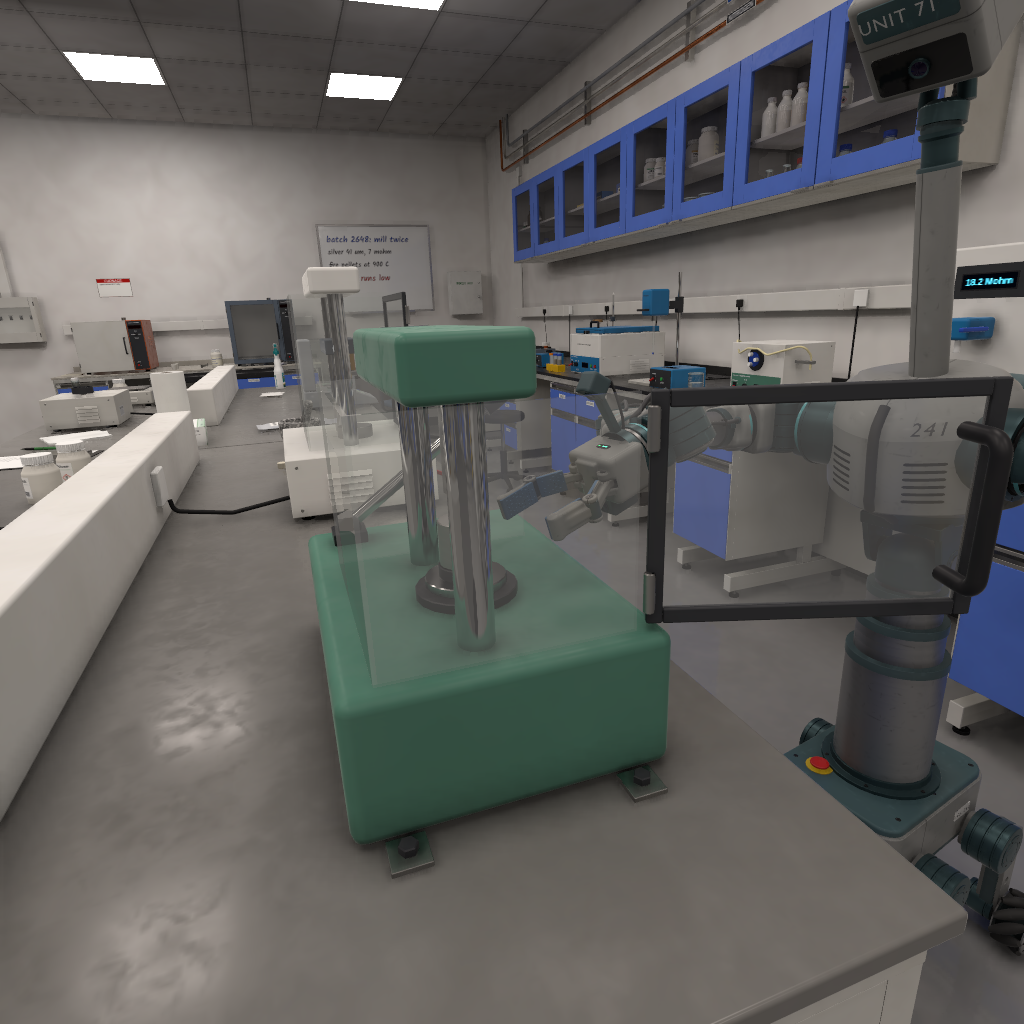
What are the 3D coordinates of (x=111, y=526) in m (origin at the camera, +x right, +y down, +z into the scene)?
(-0.593, 0.021, 0.942)

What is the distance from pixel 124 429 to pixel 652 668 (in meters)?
2.684

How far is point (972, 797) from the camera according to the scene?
3.854 ft

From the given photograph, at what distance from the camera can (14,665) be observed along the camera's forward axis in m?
0.586

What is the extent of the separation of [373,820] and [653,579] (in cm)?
28.6

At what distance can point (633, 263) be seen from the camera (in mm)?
4479

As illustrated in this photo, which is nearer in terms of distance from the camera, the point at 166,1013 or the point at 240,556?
the point at 166,1013

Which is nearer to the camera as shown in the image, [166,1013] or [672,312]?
[166,1013]

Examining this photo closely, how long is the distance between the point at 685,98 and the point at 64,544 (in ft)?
11.676

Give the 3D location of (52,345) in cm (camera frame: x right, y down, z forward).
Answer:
(-443.0, -160.5, 613.2)

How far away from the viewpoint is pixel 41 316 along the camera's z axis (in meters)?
6.040

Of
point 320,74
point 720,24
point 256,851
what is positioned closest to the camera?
point 256,851

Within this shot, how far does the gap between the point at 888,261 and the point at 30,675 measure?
10.197 feet

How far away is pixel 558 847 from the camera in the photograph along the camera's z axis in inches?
19.05

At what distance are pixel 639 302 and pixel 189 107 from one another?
14.689ft

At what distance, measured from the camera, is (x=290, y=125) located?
20.493ft

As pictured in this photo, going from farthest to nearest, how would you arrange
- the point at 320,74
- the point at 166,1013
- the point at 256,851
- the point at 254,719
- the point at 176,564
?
the point at 320,74 → the point at 176,564 → the point at 254,719 → the point at 256,851 → the point at 166,1013

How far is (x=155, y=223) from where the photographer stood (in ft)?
20.168

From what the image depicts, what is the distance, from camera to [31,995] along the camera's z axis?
0.391 m

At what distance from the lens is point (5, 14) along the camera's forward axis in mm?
3852

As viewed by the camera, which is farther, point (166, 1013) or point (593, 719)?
point (593, 719)

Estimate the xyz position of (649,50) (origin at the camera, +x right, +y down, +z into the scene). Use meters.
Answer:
(0.860, -2.886, 3.977)

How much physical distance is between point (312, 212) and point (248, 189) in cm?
62.2
